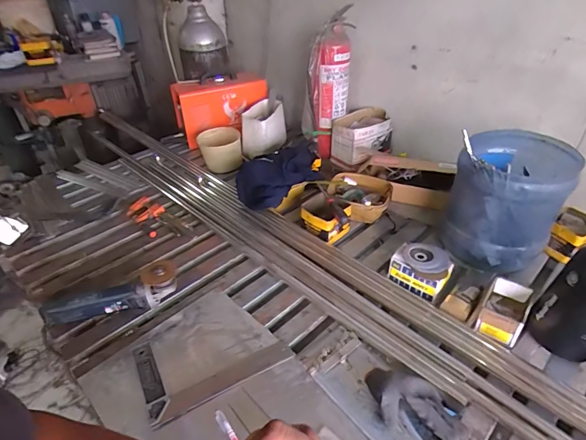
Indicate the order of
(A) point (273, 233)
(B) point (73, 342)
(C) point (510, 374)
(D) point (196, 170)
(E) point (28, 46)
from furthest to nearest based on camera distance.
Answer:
(E) point (28, 46) > (D) point (196, 170) > (A) point (273, 233) > (B) point (73, 342) > (C) point (510, 374)

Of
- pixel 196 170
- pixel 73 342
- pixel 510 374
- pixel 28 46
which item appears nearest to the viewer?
pixel 510 374

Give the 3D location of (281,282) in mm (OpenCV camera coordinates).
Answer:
(-29, 160, 954)

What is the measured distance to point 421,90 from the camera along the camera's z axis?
4.121 ft

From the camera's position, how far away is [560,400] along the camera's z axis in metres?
0.71

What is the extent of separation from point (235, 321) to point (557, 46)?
1.05 meters

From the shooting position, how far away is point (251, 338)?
32.44 inches

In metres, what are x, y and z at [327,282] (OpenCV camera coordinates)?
(0.086, 0.157, 0.941)

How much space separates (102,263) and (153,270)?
0.839 ft

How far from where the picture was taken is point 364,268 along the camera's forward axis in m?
0.97

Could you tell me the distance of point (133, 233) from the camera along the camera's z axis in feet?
3.65

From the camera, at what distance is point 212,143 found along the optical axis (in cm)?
135.1

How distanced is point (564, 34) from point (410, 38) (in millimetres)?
423

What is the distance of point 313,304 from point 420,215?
0.46 m

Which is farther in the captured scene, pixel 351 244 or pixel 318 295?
pixel 351 244

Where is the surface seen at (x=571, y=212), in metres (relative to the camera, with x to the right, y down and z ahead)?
(0.764, -0.019, 1.026)

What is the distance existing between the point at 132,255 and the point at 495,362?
3.069 feet

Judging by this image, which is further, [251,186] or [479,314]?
[251,186]

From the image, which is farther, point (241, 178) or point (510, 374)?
point (241, 178)

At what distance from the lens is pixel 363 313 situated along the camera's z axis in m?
0.87

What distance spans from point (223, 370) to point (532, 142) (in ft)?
2.90

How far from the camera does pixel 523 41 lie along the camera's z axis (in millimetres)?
1002

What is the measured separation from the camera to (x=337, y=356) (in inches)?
30.31
